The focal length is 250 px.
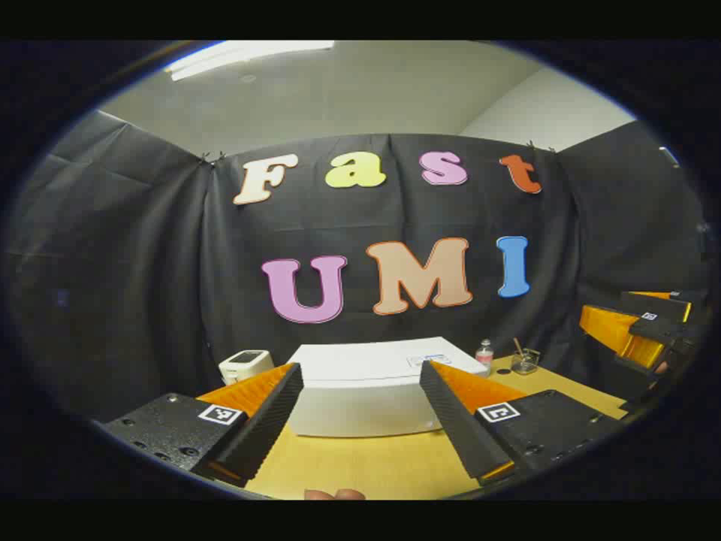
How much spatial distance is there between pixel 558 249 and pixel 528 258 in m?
0.138

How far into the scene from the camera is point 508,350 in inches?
26.30

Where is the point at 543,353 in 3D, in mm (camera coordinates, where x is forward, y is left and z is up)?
(608, -639, -324)

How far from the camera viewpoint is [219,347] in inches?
29.50

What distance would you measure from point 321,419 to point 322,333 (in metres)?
0.407

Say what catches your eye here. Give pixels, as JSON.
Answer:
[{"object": "wooden table", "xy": [388, 466]}]

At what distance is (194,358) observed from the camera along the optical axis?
704 millimetres

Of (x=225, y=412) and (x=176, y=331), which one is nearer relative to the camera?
(x=225, y=412)

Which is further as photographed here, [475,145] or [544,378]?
[475,145]

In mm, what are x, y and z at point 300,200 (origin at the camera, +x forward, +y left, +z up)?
(786, 210, 276)

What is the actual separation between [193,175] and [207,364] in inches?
35.13

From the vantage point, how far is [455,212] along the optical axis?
2.533 ft

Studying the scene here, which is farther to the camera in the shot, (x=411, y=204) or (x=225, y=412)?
(x=411, y=204)

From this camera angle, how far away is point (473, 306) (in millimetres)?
749

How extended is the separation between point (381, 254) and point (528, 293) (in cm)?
54.9

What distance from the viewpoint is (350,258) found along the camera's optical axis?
771 mm

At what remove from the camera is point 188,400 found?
6.1cm

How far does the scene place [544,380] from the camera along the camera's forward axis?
1.405 ft
